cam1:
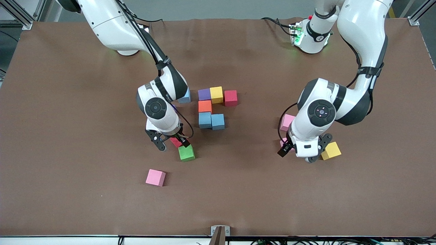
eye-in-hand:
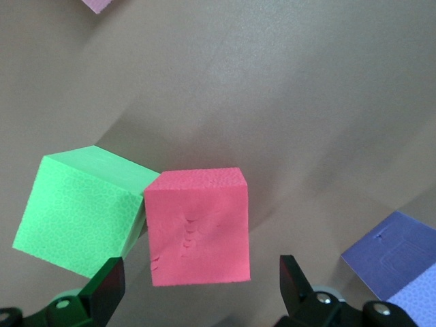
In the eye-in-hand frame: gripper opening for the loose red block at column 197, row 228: 6cm
